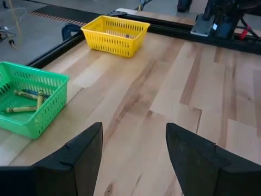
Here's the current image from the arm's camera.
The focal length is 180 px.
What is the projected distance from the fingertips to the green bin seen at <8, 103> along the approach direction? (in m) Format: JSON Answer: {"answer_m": 0.208}
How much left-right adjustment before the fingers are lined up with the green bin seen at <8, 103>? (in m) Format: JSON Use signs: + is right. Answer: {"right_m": -0.217}
